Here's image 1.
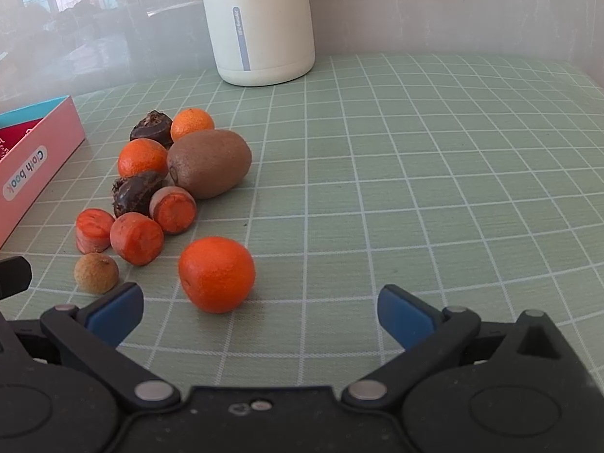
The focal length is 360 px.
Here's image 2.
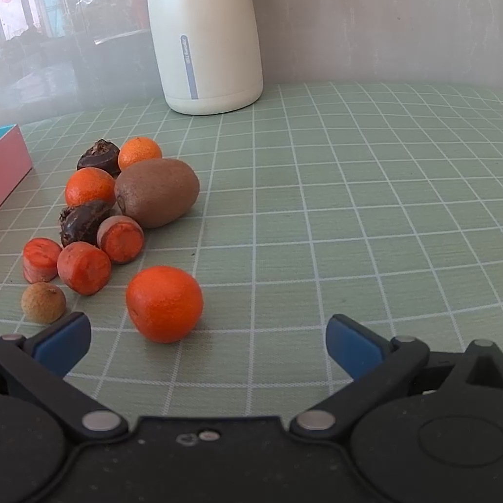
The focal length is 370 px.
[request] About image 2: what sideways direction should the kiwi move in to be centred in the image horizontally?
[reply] right
